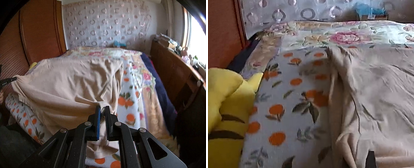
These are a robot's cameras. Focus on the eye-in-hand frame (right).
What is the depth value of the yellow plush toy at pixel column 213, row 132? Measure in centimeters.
About 33.4 centimeters.
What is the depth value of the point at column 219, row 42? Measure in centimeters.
About 86.2 centimeters.
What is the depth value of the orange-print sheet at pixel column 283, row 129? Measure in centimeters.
About 21.3 centimeters.
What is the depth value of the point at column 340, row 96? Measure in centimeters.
About 23.9 centimeters.
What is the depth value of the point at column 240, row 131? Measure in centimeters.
About 35.7 centimeters.
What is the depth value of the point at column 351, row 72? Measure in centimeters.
About 26.9 centimeters.
